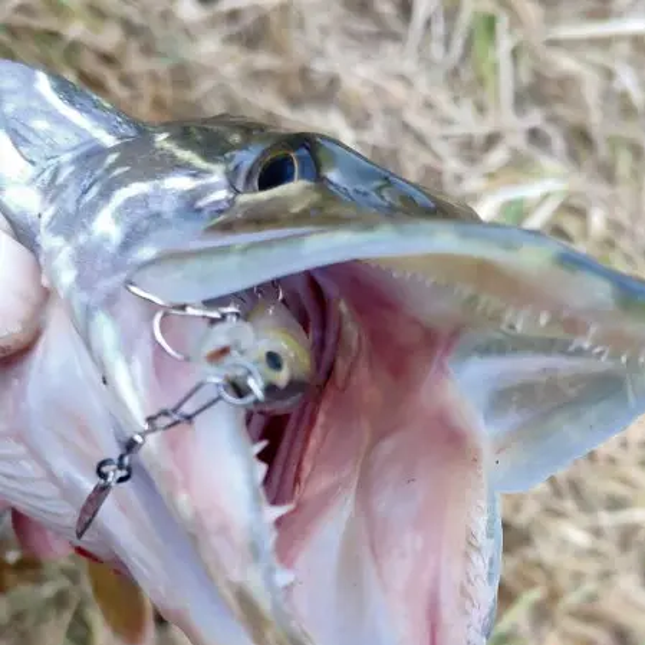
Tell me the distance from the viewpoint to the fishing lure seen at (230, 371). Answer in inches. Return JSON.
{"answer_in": 11.7}
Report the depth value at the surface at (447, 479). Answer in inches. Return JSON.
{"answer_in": 13.0}
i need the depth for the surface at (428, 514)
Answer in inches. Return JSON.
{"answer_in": 12.8}
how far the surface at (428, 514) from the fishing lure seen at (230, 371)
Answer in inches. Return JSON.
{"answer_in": 2.2}
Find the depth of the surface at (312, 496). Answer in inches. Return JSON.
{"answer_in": 13.0}
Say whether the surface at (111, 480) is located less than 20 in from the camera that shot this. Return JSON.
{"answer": true}
